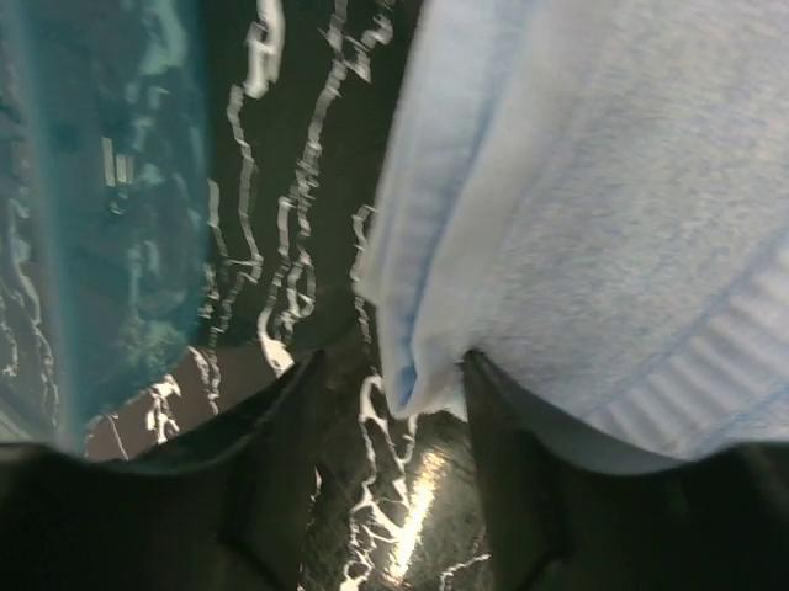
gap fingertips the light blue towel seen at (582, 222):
68 mm
